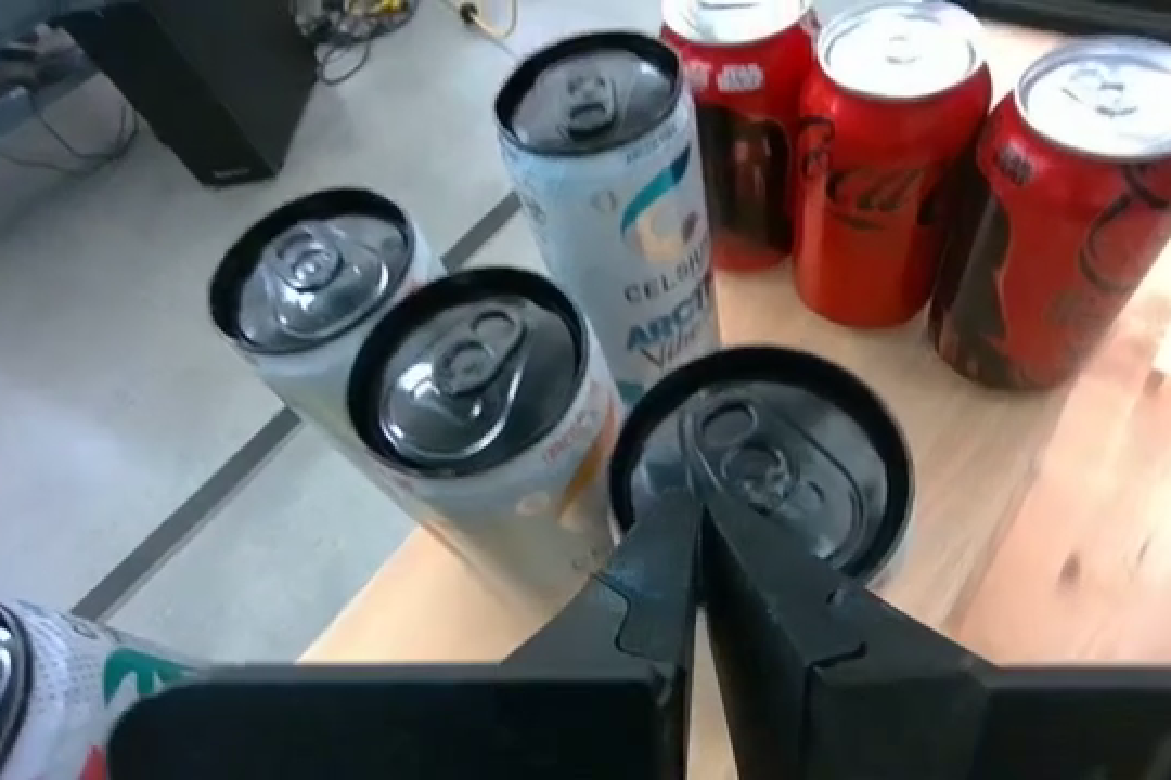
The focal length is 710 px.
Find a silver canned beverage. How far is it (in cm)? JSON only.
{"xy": [484, 393], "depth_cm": 14.5}
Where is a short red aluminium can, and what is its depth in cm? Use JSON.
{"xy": [1096, 152], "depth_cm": 19.4}
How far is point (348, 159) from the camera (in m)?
2.10
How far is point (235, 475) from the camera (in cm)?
156.2
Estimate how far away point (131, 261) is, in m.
2.02
